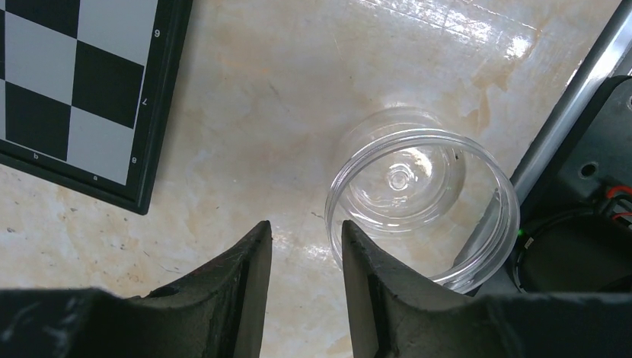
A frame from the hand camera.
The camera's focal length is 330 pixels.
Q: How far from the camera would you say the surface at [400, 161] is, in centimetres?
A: 19.7 centimetres
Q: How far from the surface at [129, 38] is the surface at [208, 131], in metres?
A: 0.062 metres
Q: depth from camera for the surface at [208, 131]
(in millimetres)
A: 199 millimetres
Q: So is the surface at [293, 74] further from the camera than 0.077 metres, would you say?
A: yes
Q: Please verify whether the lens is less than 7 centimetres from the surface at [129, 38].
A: no
